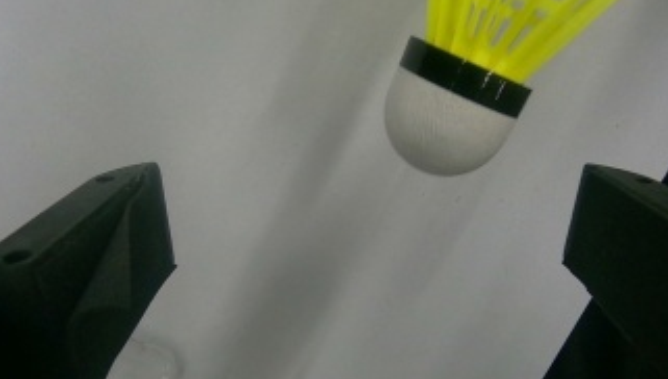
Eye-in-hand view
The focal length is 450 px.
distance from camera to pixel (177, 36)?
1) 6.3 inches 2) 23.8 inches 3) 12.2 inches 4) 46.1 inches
1
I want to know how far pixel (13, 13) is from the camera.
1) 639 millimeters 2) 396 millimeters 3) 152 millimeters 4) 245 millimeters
3
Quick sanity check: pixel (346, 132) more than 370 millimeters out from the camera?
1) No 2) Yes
1
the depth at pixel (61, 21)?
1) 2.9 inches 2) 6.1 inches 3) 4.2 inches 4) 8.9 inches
2
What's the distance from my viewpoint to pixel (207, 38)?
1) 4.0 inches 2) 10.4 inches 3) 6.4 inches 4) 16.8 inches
3
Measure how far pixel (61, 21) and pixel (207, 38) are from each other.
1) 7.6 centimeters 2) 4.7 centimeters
2
